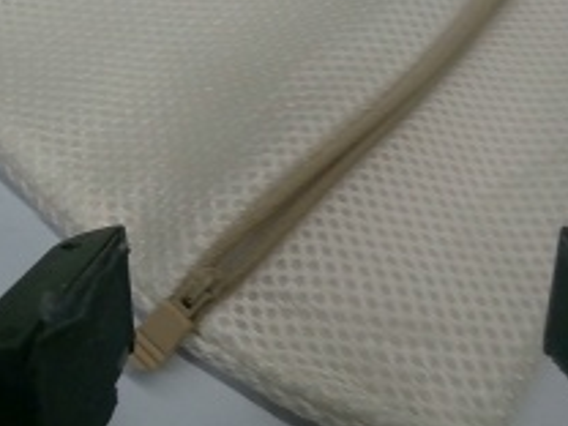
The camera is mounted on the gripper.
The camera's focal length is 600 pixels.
Input: Estimate how far from the lens the point at <39, 39> is. In cm, please. Roughly is fine.
Output: ~18cm
Input: How far does the point at <512, 285> lie from the point of view of this shot? In cm, please. Roughly is fine.
Output: ~15cm
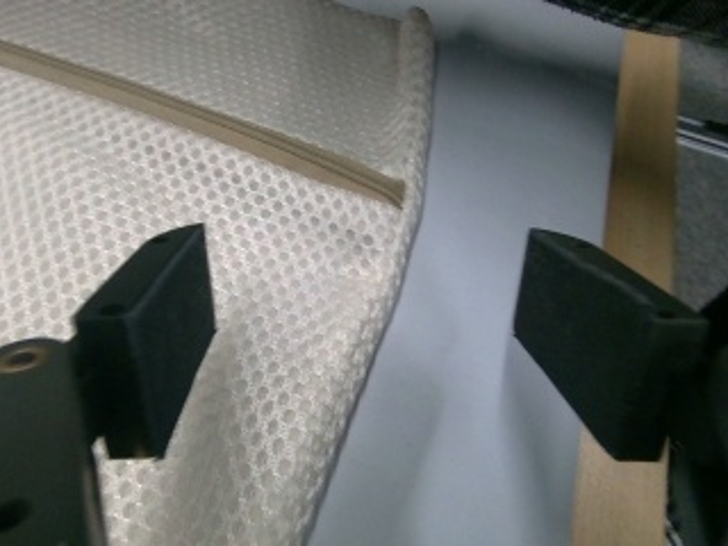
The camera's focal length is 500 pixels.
Input: Estimate how far from the lens the point at <235, 53> is. In cm, please. Roughly is fine.
Output: ~15cm
Input: How far does the point at <310, 73> lie from the point of view of this shot? In cm, please. Roughly is fine.
Output: ~16cm
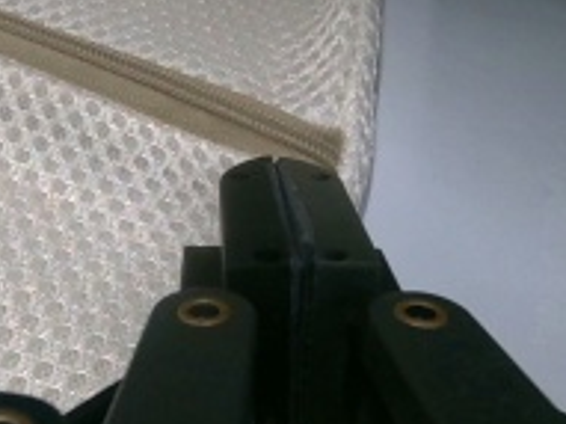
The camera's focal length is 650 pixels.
Input: Estimate how far from the lens the point at <309, 354> is. In cm, please. Roughly is fine.
Output: ~8cm
Input: How far does the point at <285, 372> lie from the point of view of this shot? In cm, please. Roughly is fine.
Output: ~8cm
